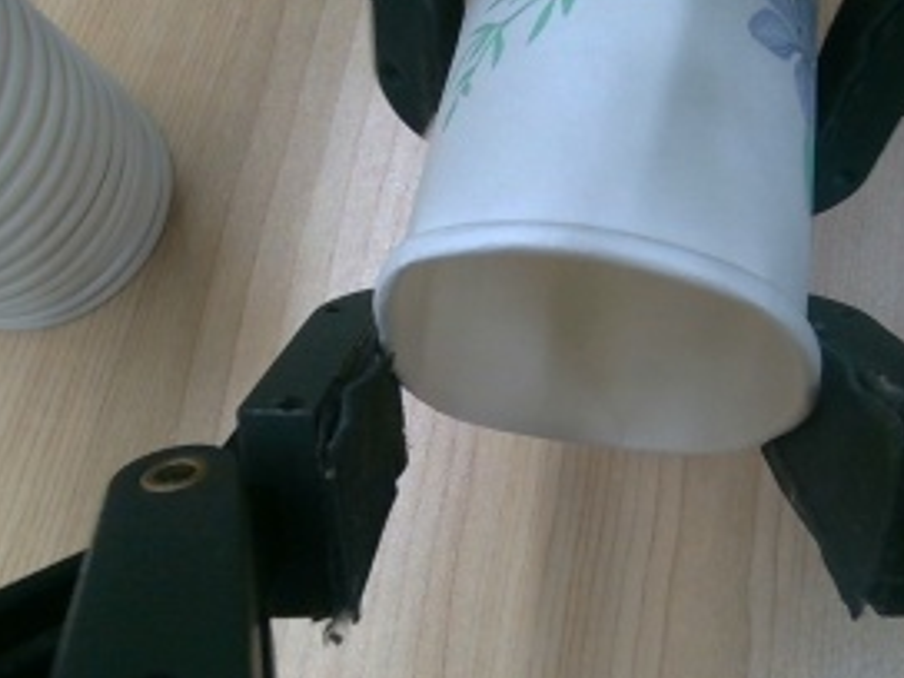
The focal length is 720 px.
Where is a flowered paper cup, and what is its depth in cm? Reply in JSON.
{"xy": [616, 207], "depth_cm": 6.8}
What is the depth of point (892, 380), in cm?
7.9
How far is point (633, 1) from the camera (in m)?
0.073
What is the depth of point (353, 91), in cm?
19.6
